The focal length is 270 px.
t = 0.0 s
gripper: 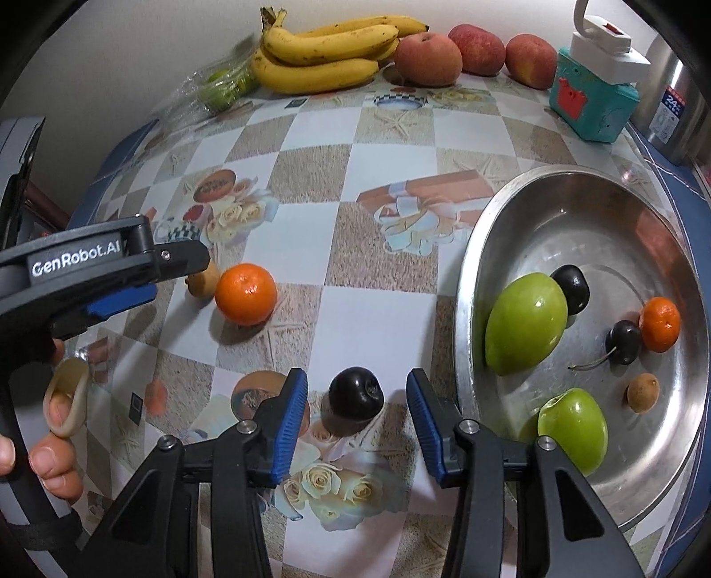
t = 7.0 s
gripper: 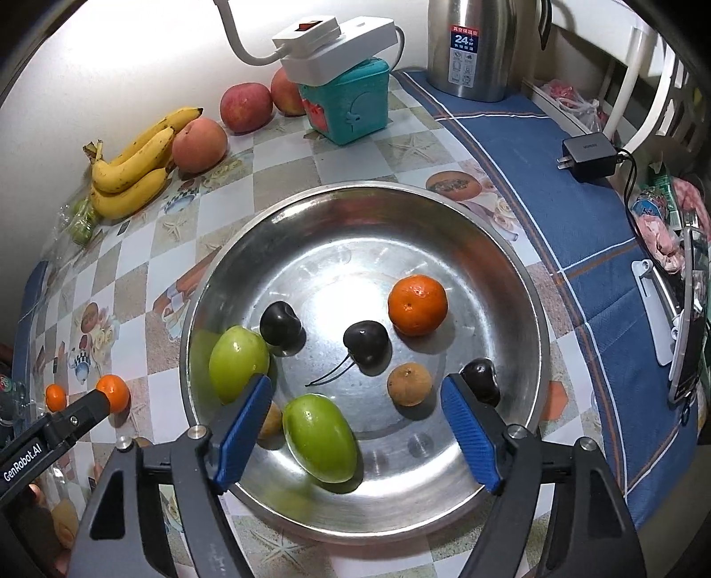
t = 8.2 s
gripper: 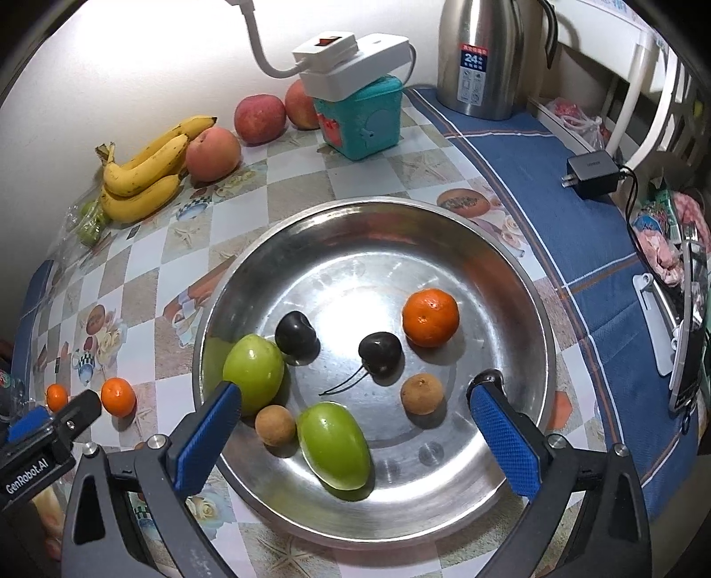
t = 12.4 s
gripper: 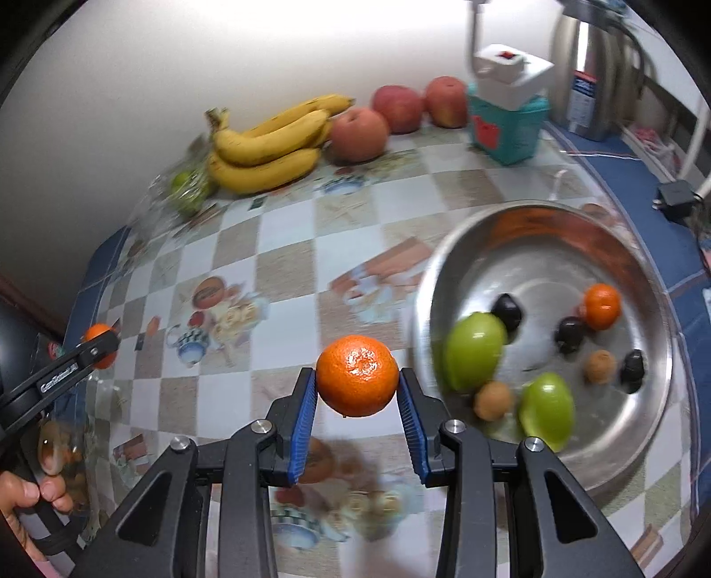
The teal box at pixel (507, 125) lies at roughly 20.5 centimeters from the camera.
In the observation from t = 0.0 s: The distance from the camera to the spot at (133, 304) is 14.4 centimeters.
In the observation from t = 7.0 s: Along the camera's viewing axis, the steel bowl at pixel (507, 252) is 15.2 centimeters out.
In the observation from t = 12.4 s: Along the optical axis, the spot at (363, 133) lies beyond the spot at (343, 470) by 9.4 centimeters.
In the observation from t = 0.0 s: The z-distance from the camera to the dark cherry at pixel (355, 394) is 12.0 centimeters.
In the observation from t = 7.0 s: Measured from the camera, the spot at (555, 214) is 19.6 centimeters away.
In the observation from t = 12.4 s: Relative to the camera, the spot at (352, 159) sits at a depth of 29.5 centimeters.
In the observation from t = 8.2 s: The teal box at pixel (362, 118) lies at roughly 21.6 centimeters from the camera.
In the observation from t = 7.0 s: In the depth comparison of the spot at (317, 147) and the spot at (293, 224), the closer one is the spot at (293, 224).
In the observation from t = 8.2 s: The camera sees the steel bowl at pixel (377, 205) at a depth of 19.4 centimeters.
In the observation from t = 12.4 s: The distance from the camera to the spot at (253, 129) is 30.3 centimeters.
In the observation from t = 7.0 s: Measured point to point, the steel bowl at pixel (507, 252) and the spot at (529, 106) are 34.6 centimeters apart.
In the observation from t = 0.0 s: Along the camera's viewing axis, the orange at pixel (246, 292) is 13.9 centimeters out.
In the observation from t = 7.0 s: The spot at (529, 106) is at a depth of 27.0 centimeters.
